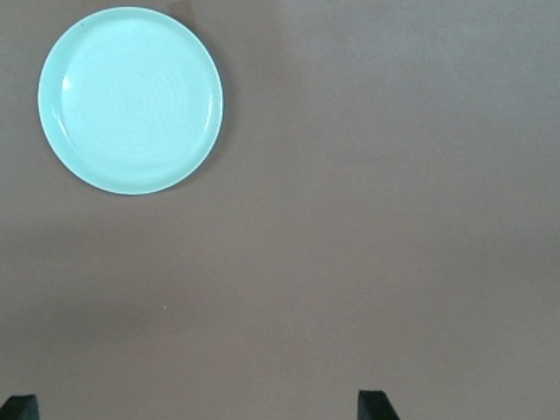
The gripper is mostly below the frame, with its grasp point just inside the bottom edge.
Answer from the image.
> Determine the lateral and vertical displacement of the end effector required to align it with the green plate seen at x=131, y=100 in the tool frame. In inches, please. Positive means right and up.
[-3.8, 5.1]
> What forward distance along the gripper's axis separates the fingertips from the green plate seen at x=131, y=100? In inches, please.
15.7
